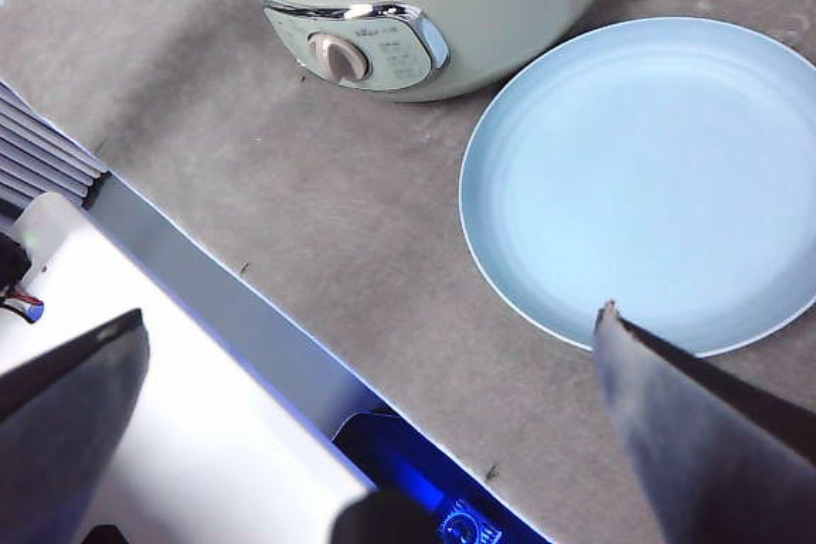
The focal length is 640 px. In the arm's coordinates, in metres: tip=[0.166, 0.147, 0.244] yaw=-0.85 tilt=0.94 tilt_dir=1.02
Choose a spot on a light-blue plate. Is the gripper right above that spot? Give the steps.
Light-blue plate: pixel (638, 172)
Where the gripper would land: (542, 467)
Gap right in the image ≈ 0.075 m
Gap up in the image ≈ 0.151 m
Image right, in the arm's axes = (cos(yaw), sin(yaw)) = (cos(-0.85), sin(-0.85)) = (0.660, -0.751)
Image up, in the arm's axes = (-sin(yaw), cos(yaw)) = (0.751, 0.660)
Move = gap right × image right + gap up × image up = 0.075 × (0.660, -0.751) + 0.151 × (0.751, 0.660) = (0.163, 0.043) m
New position = tip + move = (0.166, 0.147) + (0.163, 0.043) = (0.329, 0.190) m
Length of the move = √(0.163² + 0.043²) = 0.169 m
Lined up (within 0.02 m)? 0.169 ≥ 0.02, so no
